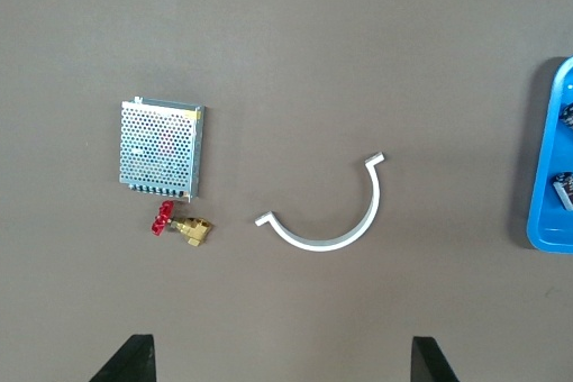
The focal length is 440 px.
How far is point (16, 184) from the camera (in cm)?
63.3
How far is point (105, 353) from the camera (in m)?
0.692
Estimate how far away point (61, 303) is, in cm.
67.4
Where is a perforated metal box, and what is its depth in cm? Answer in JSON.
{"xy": [161, 145], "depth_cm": 57.7}
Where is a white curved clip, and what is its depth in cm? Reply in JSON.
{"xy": [318, 246], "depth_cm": 61.6}
